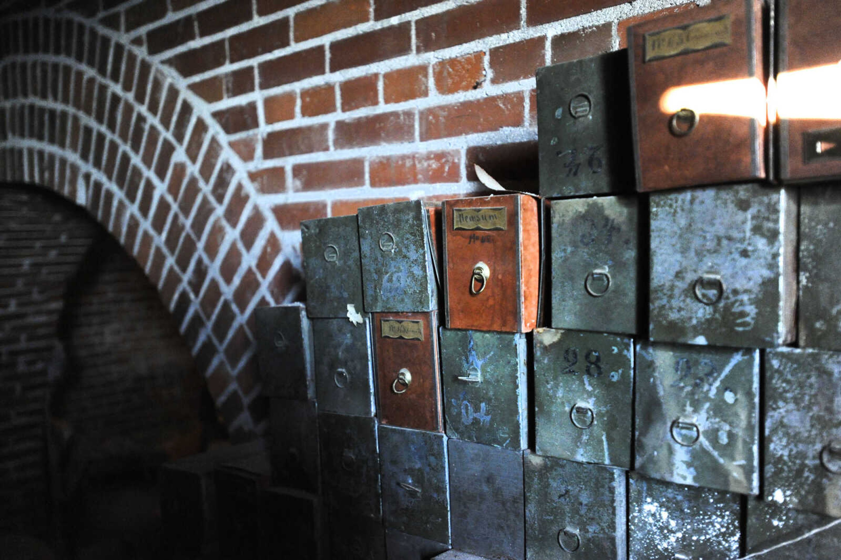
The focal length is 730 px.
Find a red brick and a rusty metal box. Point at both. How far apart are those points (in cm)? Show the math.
Red brick: pixel (472, 116), depth ≈ 144.2 cm
Rusty metal box: pixel (724, 265), depth ≈ 95.4 cm
Gap in the image plane ≈ 42.5 cm
Depth gap = 144.2 − 95.4 = 48.8 cm
Straight-line distance = √(gap in the image plane² + depth gap²) = √(42.5² + 48.8²) = 64.7 cm
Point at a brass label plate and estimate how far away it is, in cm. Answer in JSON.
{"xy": [688, 39], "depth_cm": 95.0}
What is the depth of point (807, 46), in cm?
88.1
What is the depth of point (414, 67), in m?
1.518
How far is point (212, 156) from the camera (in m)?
1.952
